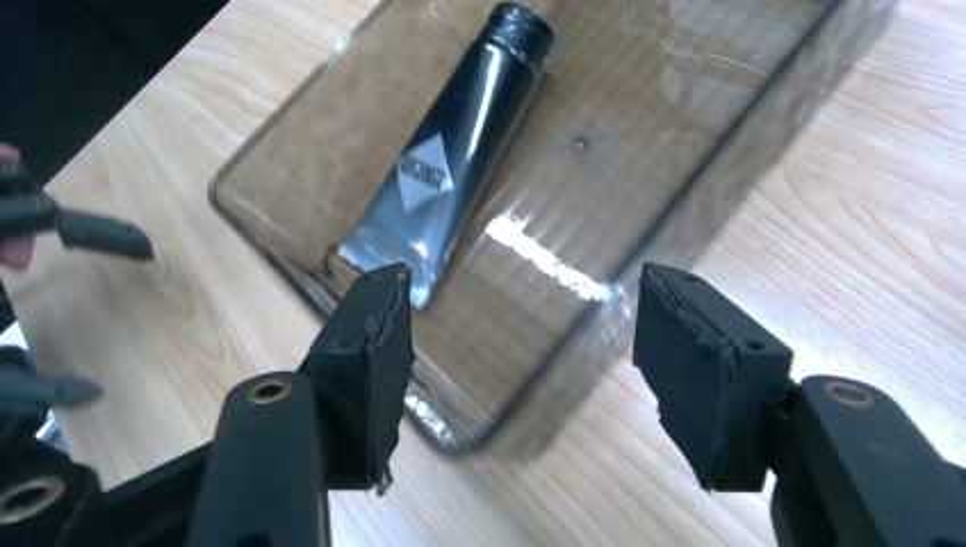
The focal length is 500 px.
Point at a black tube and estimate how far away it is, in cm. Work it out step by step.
Pixel: (406, 229)
Edge pixels: (421, 125), (490, 170)
Size in the image = √((490 - 421)² + (170 - 125)²) = 82 px
True size ≈ 3.9 cm
Distance = focal length · true size / size in the image = 500 · 3.9 / 82 = 23.8 cm
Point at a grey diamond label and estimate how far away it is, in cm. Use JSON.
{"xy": [424, 176], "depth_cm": 23.1}
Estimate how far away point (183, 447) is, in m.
0.250
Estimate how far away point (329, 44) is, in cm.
33.4
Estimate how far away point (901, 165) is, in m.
0.190
